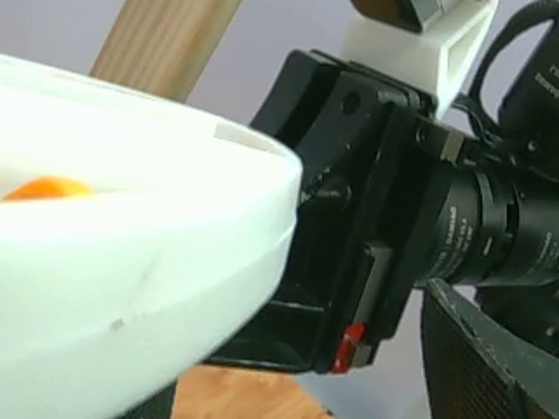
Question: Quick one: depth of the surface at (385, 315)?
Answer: That's 234 millimetres.

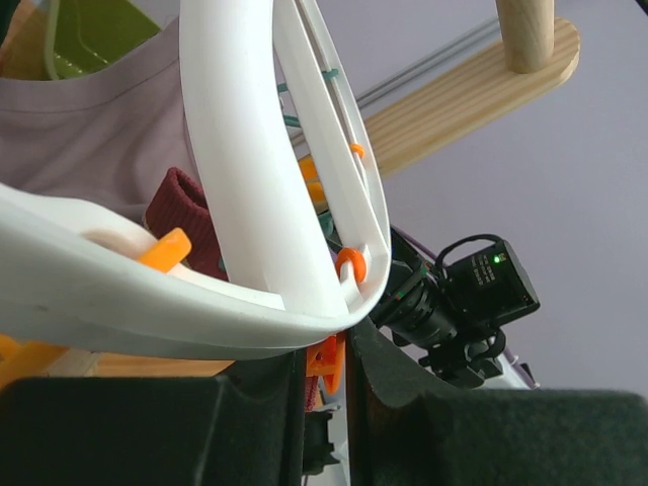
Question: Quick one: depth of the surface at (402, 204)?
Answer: That's 980 millimetres.

